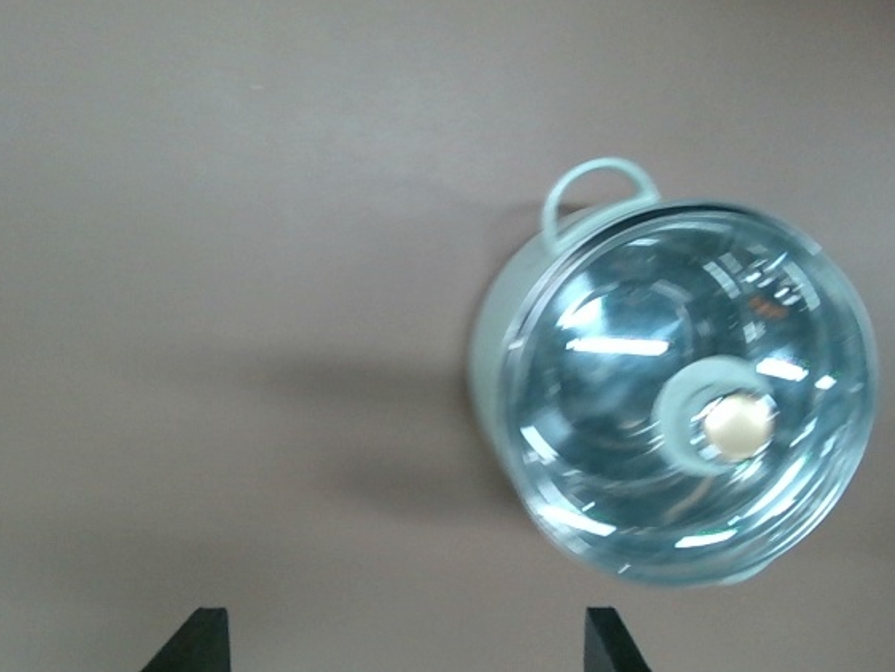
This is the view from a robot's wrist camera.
Identify whether the pale loop handle is left or right of the gripper in the image.
right
How far does the hand have to reach forward to get level with the pale loop handle, in inches? Round it. Leave out the unit.
9
